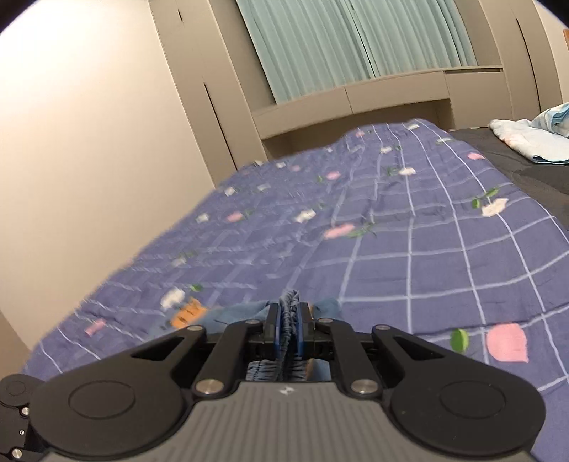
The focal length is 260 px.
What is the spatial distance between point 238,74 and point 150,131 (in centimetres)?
74.2

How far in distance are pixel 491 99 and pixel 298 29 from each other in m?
1.556

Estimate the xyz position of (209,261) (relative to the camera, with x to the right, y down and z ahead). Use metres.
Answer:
(-0.147, 0.027, 0.481)

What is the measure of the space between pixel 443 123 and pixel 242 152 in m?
1.466

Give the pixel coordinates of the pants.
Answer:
[199,313]

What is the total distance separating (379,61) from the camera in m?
1.558

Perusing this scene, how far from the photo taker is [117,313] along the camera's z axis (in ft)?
1.370

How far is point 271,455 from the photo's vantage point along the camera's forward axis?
0.036 metres

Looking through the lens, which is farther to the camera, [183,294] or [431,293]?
[183,294]

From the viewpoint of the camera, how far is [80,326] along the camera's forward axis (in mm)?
419

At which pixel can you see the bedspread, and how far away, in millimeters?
(427, 249), 279 millimeters

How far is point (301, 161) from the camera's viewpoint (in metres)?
1.077

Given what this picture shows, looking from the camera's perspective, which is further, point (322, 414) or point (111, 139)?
point (111, 139)

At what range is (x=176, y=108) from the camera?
1.732 m

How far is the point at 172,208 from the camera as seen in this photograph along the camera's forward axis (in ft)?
5.570

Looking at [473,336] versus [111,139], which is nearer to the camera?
[473,336]

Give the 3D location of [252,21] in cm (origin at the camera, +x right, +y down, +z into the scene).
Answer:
(-30.3, -195.0, 164.0)

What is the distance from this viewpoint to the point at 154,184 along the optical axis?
1.573 meters

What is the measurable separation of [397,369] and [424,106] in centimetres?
185.7

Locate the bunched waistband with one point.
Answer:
(289, 305)
